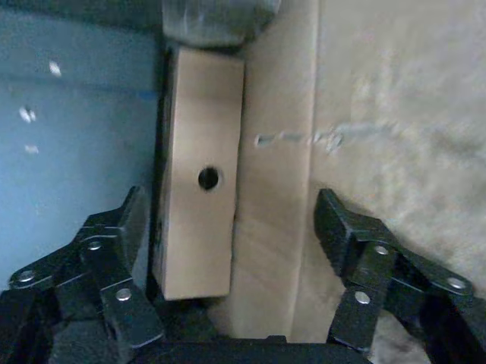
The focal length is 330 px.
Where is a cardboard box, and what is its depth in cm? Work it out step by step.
Location: (191, 253)
Opposite edges: (189, 297), (206, 52)
Apparent size = sqrt((206 - 189)^2 + (297 - 52)^2) = 246 px
Real size ≈ 16.2 cm
Depth = focal length * real size / apparent size = 330 * 16.2 / 246 = 21.7 cm
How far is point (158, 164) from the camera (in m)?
0.257
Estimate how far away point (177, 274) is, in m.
0.221
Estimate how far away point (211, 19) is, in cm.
18.9
